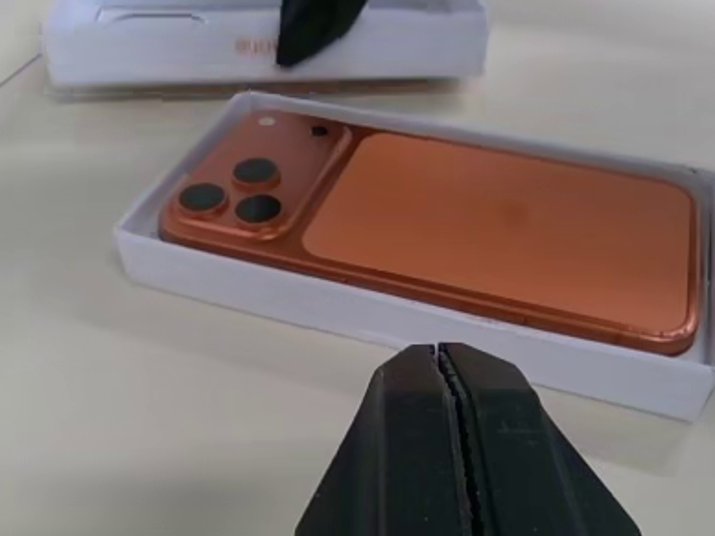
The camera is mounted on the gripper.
the white box at (334, 321) observed depth:
8.5 inches
measured depth of point (52, 104):
12.7 inches
farther from viewpoint point (625, 428) vs point (328, 170):
point (328, 170)
